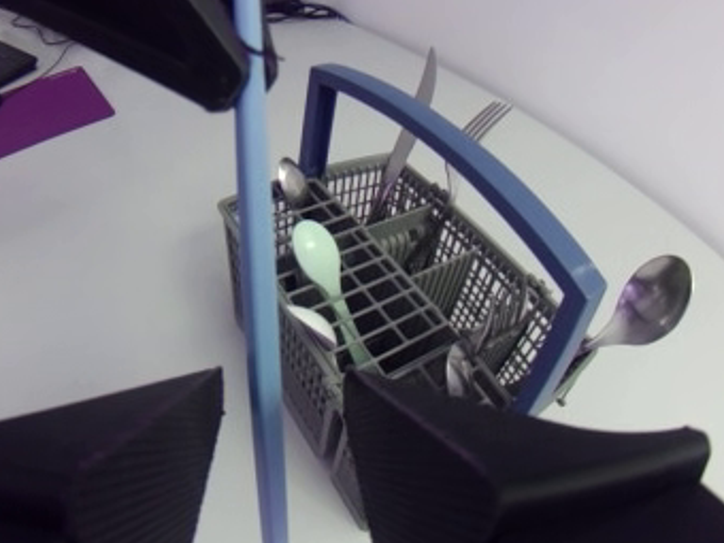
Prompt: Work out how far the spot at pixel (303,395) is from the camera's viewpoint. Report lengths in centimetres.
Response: Close to 29.6 centimetres.

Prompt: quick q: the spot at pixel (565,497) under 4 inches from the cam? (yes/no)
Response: Yes

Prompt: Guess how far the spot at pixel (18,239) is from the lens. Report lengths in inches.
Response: The depth is 16.5 inches.

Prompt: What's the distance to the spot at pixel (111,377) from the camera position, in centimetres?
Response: Somewhere near 33.5 centimetres.

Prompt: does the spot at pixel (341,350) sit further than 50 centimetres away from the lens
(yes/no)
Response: No

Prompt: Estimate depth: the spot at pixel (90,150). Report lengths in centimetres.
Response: About 53.9 centimetres from the camera.

